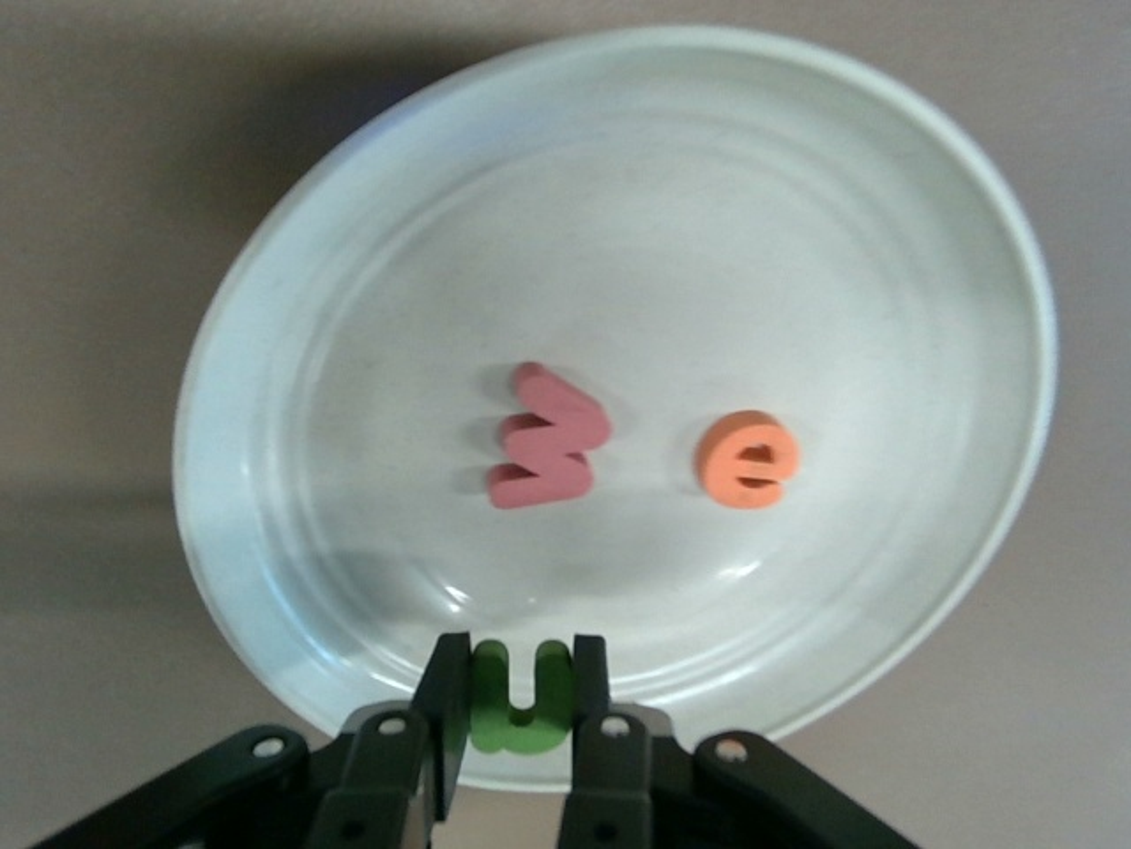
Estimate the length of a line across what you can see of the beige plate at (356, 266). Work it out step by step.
True span ≈ 19.0 cm
Edge pixels: (187, 369), (1054, 398)
Apparent span = √((1054 - 187)² + (398 - 369)²) = 867 px
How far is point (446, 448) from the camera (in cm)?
16.6
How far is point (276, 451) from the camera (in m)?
0.152
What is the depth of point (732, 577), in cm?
20.0
